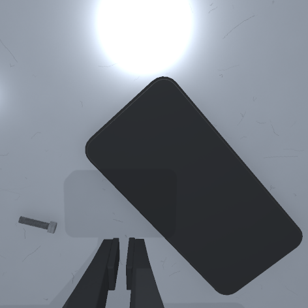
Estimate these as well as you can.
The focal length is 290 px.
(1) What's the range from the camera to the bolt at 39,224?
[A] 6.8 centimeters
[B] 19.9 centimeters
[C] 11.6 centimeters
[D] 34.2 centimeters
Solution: B
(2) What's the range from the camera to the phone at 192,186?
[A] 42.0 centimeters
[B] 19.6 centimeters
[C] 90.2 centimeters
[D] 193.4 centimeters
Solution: B
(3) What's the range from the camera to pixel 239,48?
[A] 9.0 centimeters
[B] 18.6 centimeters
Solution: B
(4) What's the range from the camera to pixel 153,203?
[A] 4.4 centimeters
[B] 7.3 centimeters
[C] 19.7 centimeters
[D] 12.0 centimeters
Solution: C
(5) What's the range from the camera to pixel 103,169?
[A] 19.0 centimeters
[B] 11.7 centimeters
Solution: A
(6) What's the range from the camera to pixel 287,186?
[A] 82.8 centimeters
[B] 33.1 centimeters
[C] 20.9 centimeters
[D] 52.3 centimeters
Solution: C
